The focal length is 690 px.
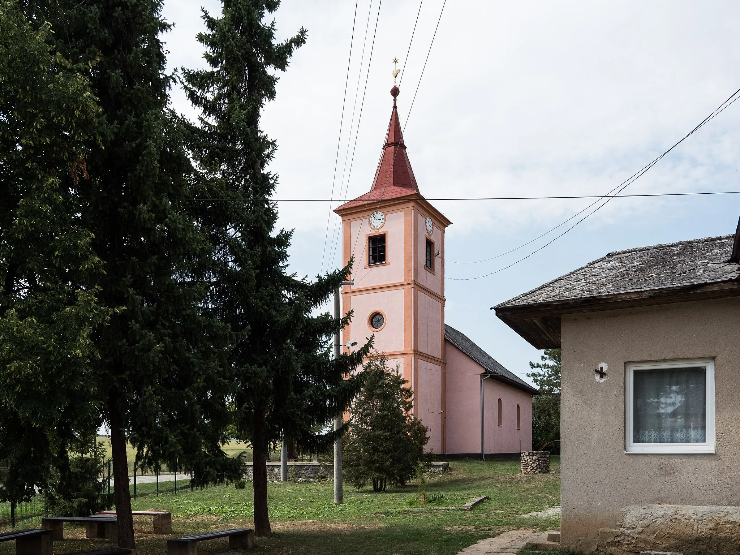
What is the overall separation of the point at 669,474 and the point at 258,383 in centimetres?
639

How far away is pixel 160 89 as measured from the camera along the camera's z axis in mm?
11195

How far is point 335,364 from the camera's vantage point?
43.4ft

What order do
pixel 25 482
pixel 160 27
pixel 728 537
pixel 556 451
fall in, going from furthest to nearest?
pixel 556 451 → pixel 160 27 → pixel 25 482 → pixel 728 537

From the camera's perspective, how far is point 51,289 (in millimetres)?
9164

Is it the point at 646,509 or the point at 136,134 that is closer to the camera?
the point at 646,509

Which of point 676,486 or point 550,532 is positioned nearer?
point 676,486

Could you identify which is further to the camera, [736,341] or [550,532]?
[550,532]

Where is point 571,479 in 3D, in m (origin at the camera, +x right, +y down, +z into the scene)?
(2.60, 2.60, 8.92)

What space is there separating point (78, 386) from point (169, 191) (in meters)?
3.56

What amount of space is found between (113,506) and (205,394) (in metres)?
7.66

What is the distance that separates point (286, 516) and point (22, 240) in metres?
9.84

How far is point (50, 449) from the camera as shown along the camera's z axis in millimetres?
9695

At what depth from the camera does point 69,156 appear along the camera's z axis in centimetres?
937

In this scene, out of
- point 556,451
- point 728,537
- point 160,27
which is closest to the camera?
point 728,537

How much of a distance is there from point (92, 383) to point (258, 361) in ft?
11.8

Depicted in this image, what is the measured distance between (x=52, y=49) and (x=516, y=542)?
9.85 m

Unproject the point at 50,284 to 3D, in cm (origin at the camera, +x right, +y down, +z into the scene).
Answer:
(-409, 9, 885)

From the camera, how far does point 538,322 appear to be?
9.88m

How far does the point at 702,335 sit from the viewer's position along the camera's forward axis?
834 centimetres

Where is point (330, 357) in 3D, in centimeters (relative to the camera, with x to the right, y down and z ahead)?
(-76, 154, 1336)

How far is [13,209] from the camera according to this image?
923 centimetres

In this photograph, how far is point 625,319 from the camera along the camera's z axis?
8.82 m
